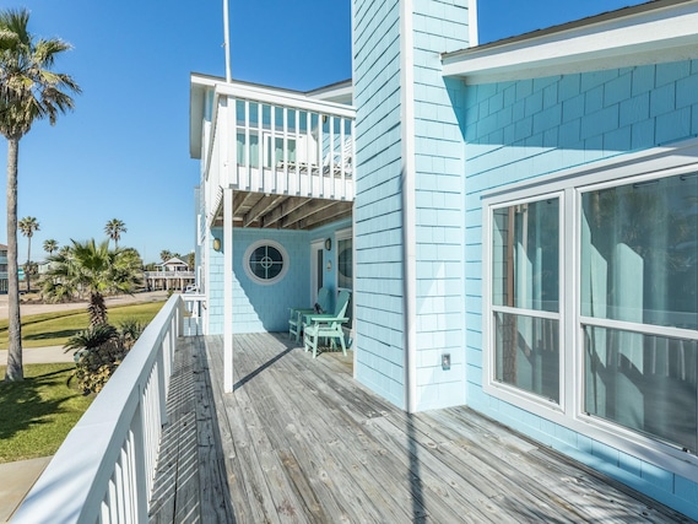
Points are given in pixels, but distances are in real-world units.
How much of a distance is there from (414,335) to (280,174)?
2402 millimetres

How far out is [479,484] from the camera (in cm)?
239

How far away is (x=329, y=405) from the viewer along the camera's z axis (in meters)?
3.81

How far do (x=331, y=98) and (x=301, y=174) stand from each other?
151 inches

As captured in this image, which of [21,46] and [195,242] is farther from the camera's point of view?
[195,242]

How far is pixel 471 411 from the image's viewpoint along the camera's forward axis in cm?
357

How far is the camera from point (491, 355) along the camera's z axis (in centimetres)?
339

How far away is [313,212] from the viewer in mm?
6135

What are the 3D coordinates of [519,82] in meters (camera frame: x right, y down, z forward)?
(1.40, -1.47, 3.15)

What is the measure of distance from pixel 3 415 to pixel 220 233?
547 centimetres

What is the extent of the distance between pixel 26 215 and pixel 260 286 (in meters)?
59.0

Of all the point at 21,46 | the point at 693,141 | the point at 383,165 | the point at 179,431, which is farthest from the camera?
the point at 21,46

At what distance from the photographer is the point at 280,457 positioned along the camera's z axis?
2.79 metres

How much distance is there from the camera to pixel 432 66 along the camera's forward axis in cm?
364

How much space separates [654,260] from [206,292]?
24.4ft

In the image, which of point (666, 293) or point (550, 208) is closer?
point (666, 293)

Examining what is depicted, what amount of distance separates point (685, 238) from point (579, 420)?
135 centimetres

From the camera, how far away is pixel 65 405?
325 inches

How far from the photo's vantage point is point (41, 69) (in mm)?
10415

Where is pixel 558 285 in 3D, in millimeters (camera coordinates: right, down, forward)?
(1528, 169, 2780)

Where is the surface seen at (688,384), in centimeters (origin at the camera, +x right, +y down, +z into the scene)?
(185, 67, 206)

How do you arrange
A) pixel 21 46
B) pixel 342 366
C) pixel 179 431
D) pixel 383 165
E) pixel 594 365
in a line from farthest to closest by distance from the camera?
1. pixel 21 46
2. pixel 342 366
3. pixel 383 165
4. pixel 179 431
5. pixel 594 365

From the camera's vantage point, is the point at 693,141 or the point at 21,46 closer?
the point at 693,141
